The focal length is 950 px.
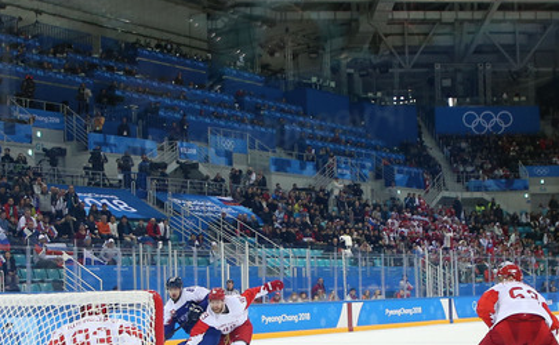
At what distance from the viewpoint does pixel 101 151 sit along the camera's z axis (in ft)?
96.7

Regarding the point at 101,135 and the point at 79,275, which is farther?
the point at 101,135

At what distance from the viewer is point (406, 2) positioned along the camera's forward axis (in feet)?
130

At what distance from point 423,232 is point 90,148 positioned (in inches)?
445

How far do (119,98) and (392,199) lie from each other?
10.5 m

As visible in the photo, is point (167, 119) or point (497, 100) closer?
point (167, 119)

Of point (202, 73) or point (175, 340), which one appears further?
point (202, 73)

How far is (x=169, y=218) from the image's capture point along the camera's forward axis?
26821 mm

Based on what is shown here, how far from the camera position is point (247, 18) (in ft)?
138

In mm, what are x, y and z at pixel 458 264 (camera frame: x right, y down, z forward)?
(4994, 2559, 25971)

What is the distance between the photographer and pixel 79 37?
3571 cm

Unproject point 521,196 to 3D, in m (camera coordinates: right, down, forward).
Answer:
(10.84, 1.06, 41.64)

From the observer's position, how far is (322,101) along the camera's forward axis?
4220 cm

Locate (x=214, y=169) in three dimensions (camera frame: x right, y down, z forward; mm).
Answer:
(-2121, -101, 32119)

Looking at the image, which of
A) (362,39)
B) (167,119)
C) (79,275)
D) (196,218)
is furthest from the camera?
(362,39)

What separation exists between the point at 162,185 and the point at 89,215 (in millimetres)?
6397

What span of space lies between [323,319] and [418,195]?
18.6 metres

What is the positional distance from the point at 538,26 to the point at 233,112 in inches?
685

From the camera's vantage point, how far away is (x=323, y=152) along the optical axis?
36.9 m

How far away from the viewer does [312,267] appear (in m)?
22.0

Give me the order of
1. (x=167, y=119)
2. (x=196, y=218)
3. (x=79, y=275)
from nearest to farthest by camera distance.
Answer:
(x=79, y=275) → (x=196, y=218) → (x=167, y=119)

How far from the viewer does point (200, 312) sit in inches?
396

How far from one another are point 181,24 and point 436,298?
20.0m
